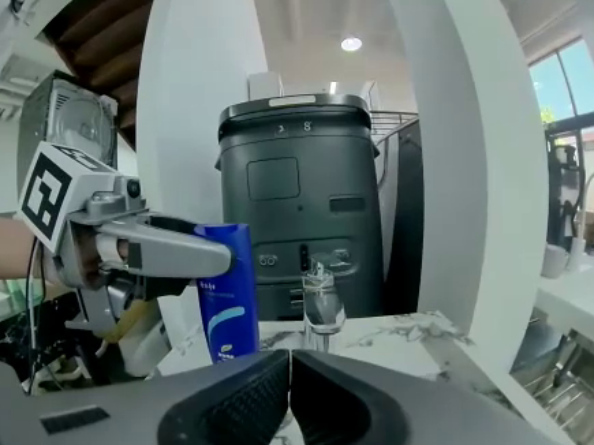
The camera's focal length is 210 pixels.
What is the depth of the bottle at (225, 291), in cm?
17.2
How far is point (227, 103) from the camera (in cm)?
104.1
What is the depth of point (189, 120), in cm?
67.2
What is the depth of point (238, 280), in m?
0.16
